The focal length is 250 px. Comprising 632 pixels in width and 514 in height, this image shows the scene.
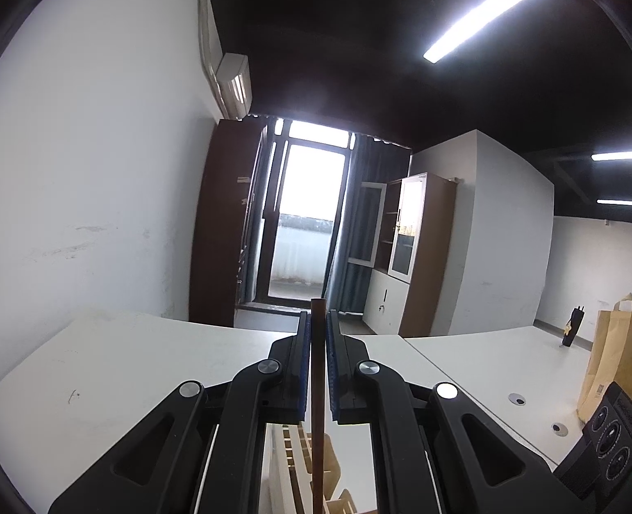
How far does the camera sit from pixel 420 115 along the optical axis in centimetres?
255.2

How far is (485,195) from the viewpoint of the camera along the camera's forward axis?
1.97m

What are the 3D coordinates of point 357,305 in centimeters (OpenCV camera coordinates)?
(54.2, 63.0, 321.3)

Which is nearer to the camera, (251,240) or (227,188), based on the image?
(227,188)

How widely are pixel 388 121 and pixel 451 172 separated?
1109mm

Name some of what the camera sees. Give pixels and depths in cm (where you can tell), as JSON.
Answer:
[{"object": "white table", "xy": [129, 369], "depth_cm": 40.7}, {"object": "brown paper bag", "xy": [612, 357]}, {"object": "dark brown chopstick", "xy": [317, 431], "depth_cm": 10.2}, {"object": "pale wooden utensil holder", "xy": [309, 476]}]

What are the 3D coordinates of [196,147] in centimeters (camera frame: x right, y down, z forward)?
(-91.5, -84.6, 164.9)

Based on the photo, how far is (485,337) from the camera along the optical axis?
957 mm

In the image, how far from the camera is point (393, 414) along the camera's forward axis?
5.6cm

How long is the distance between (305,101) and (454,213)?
2.09 meters

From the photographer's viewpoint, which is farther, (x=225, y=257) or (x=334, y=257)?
(x=334, y=257)

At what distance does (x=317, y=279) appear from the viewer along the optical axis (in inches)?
135.59

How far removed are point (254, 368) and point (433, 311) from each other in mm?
2610

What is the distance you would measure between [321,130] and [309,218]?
48.96 inches

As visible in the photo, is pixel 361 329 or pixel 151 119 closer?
pixel 151 119

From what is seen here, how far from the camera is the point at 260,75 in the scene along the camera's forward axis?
6.766ft

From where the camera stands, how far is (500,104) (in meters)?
1.80

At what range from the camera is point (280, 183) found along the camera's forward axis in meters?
3.13
